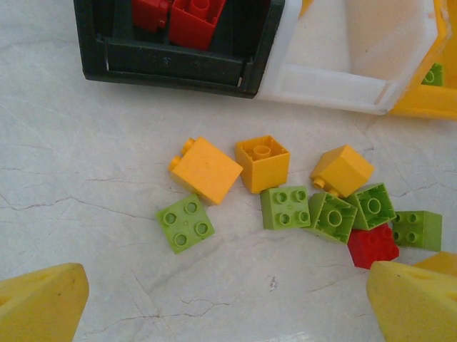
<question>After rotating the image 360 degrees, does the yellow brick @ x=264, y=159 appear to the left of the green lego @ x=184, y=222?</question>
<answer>No.</answer>
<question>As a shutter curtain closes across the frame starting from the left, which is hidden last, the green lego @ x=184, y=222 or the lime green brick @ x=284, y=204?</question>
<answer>The lime green brick.</answer>
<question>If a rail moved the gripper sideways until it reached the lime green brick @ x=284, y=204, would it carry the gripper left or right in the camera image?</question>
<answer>Right.</answer>
